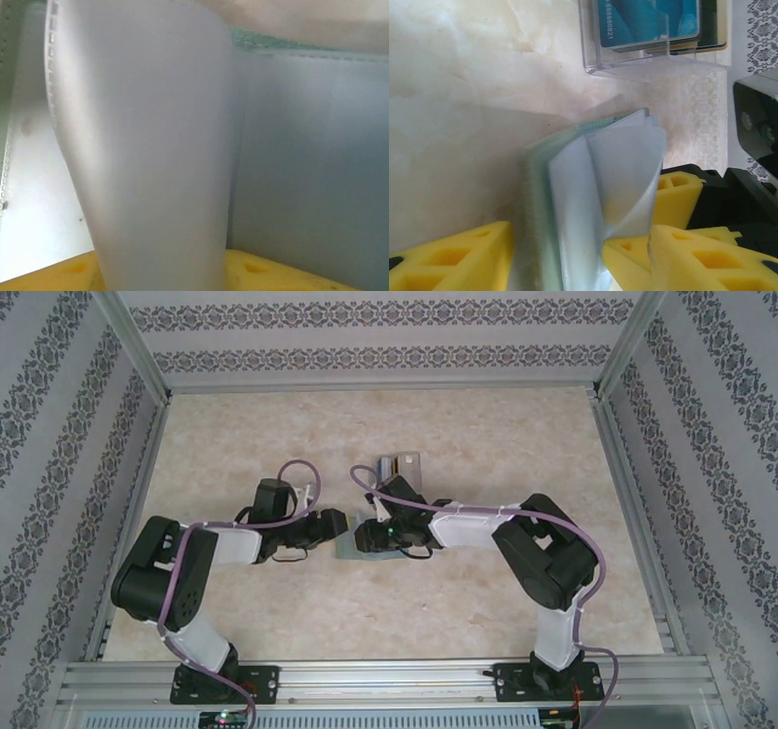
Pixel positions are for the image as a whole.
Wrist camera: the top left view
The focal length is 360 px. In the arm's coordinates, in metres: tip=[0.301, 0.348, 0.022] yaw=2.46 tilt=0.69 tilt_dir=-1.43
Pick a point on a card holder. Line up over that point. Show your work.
Card holder: at (146, 137)
Going straight down, the gripper lands at: (166, 267)
Error right in the picture: about 0.006 m, after correcting for the viewing angle (in raw pixels, the point is left of the landing spot)
Error up in the picture: about 0.033 m
Picture right, in the arm's axes = (cos(yaw), sin(yaw)) = (cos(2.46), sin(2.46)) = (-0.777, 0.630)
Picture up, in the arm's axes = (-sin(yaw), cos(yaw)) = (-0.630, -0.777)
Move = error right * picture right + error up * picture up = 0.006 * (-0.777, 0.630) + 0.033 * (-0.630, -0.777) = (-0.025, -0.022) m
Target = tip + move = (0.301, 0.348) + (-0.025, -0.022) = (0.276, 0.326) m
Distance to move = sqrt((-0.025)^2 + (-0.022)^2) = 0.033 m
Lined up to begin with (within 0.02 m)? 0.033 >= 0.02, so no
